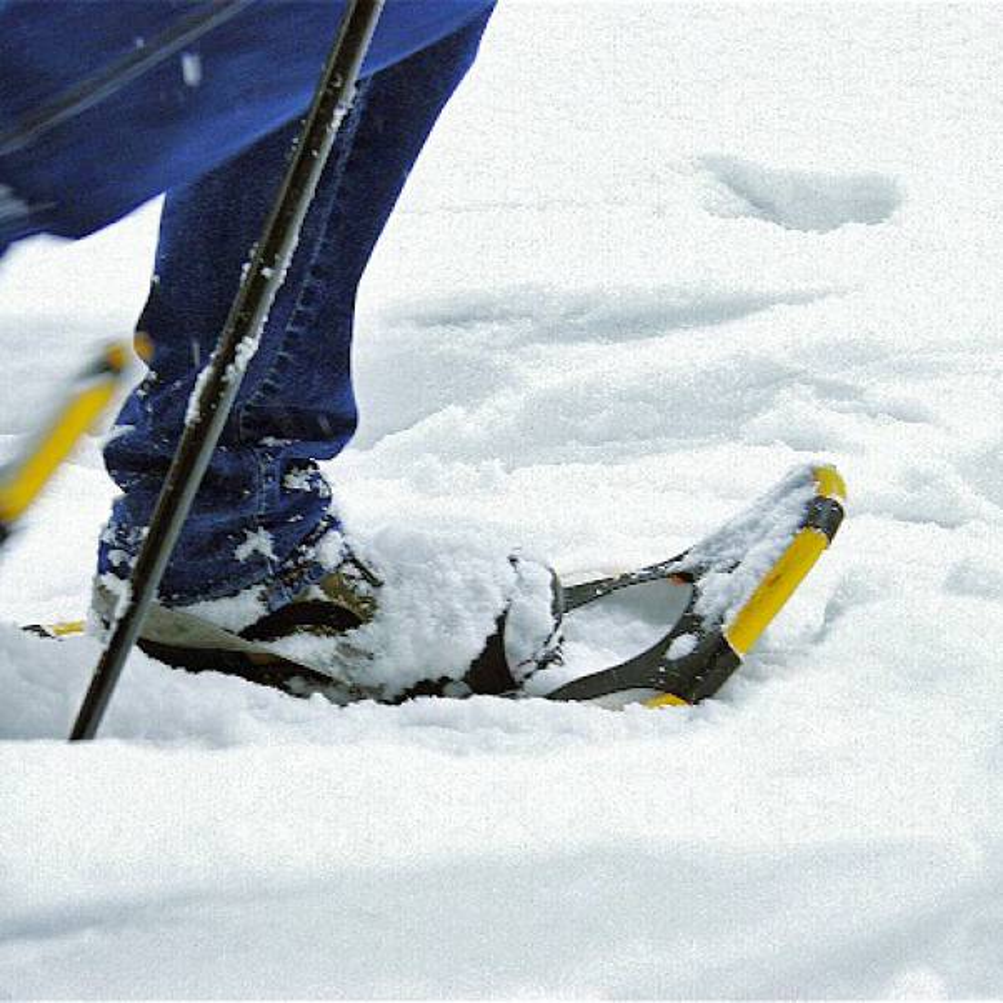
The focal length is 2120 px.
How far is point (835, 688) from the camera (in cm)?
134.5
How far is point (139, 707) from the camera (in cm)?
117.9
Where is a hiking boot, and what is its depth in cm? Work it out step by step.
Location: (369, 632)
Endpoints: (99, 628), (558, 625)
Size in the image = sqrt((558 - 99)^2 + (628 - 625)^2) = 459 px
True size: about 30.0 cm
Depth = focal length * true size / size in the image = 2120 * 30.0 / 459 = 138.6 cm
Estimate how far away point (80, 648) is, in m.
1.201
